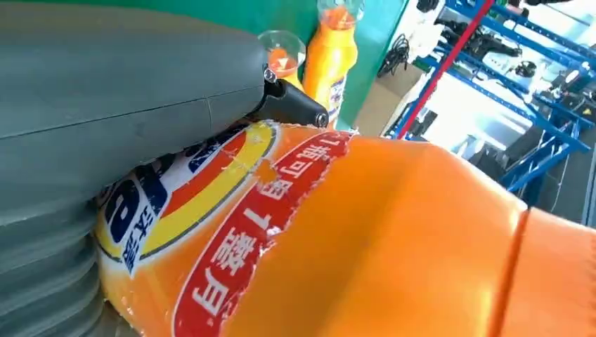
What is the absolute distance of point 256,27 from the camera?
1.093 ft
